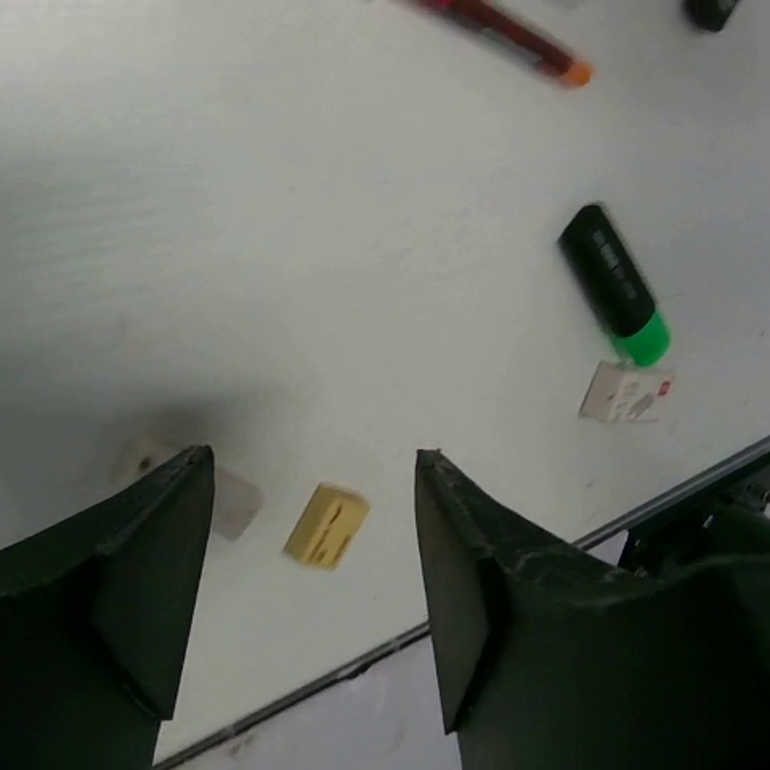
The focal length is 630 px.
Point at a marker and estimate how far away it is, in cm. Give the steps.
Position in the image: (615, 287)
Opposite edges: (591, 300), (639, 274)
Size in pixels = sqrt((639 - 591)^2 + (300 - 274)^2) = 55 px
Actual size: about 2.4 cm
Distance = focal length * actual size / size in pixels = 630 * 2.4 / 55 = 27.5 cm
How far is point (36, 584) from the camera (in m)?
0.069
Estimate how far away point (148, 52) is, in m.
0.163
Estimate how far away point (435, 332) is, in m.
0.261
